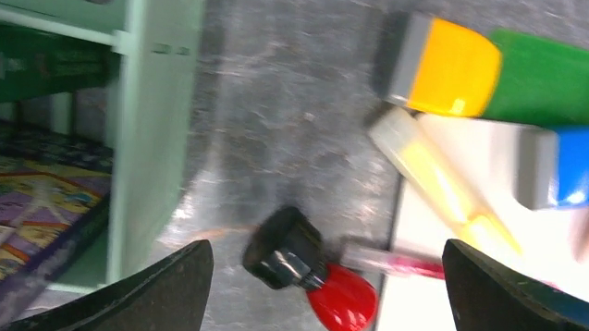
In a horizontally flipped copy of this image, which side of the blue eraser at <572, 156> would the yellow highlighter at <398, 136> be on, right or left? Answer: right
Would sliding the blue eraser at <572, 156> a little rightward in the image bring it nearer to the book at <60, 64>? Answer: no
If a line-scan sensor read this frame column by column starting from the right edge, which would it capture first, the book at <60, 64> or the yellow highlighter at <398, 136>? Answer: the yellow highlighter
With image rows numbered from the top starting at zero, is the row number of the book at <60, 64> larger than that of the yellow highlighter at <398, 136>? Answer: no
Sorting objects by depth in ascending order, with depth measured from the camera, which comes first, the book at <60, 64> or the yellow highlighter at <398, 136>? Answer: the book
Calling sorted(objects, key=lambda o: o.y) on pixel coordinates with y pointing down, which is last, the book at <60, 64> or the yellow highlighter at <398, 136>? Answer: the yellow highlighter
